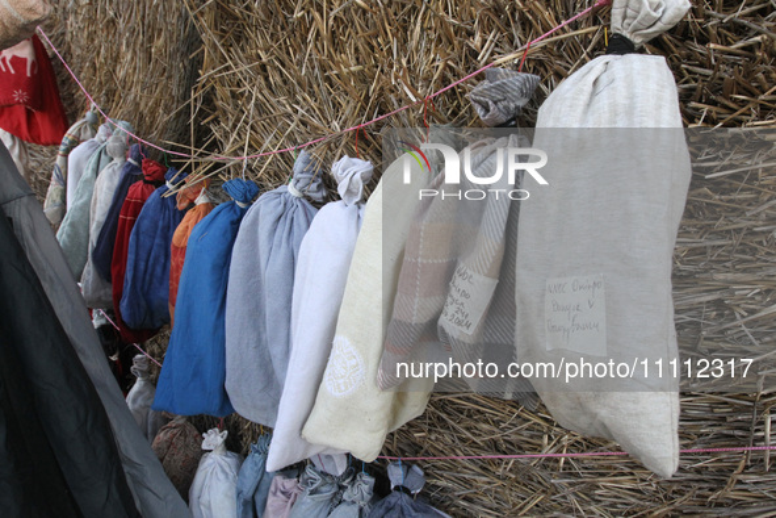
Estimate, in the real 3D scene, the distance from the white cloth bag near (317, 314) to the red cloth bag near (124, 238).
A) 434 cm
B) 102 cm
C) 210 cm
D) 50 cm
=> D
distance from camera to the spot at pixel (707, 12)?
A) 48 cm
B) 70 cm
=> A
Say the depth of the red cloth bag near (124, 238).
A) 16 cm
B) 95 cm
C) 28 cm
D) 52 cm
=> B
